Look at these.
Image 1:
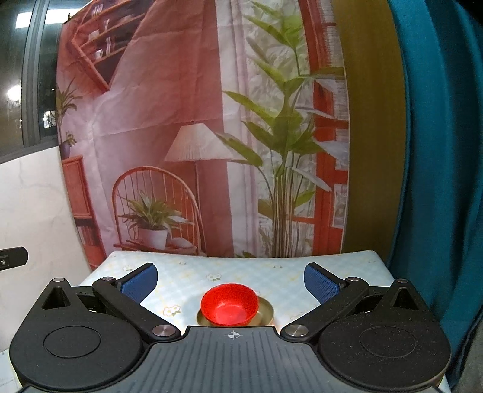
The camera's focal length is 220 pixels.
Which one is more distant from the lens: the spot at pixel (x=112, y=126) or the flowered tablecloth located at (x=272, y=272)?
The spot at pixel (x=112, y=126) sits farther back.
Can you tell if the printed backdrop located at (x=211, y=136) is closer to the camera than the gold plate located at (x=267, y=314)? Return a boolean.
False
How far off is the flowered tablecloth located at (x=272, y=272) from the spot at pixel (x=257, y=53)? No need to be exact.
About 67 centimetres, straight-line.
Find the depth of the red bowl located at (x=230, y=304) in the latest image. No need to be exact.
Depth: 50 centimetres.
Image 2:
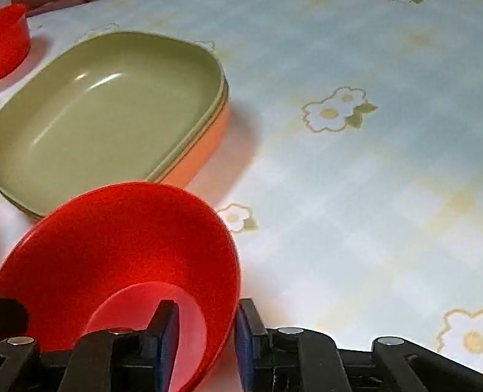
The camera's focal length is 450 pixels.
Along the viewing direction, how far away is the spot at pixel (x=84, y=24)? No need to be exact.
The camera is 48 centimetres from the spot at pixel (x=84, y=24).
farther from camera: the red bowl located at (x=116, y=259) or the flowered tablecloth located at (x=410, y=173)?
That would be the flowered tablecloth.
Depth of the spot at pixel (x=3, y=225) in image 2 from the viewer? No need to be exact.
29 centimetres from the camera.
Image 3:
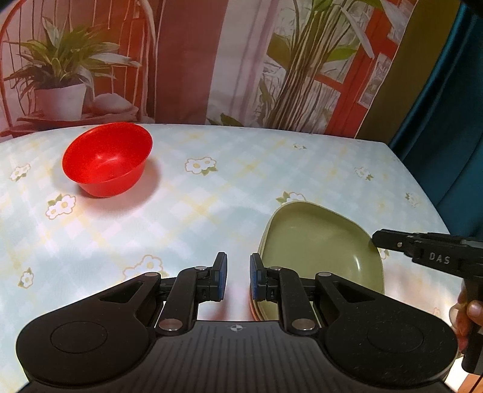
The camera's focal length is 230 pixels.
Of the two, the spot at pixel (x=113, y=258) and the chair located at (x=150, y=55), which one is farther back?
It would be the chair located at (x=150, y=55).
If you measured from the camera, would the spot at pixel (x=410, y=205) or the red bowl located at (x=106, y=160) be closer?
The red bowl located at (x=106, y=160) sits closer.
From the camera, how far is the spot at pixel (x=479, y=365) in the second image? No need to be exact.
About 17 centimetres.
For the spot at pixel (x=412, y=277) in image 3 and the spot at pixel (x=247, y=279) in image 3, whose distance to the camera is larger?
The spot at pixel (x=412, y=277) in image 3 lies farther out.
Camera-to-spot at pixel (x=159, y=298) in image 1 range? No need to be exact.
Approximately 58 centimetres.
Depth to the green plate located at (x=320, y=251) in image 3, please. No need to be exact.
It's 21 centimetres away.
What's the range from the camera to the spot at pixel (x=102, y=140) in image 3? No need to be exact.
Maybe 26 centimetres.
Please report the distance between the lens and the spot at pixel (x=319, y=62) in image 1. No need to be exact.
The depth is 55 centimetres.
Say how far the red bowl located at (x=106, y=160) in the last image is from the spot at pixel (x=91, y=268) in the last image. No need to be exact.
They're about 15 centimetres apart.
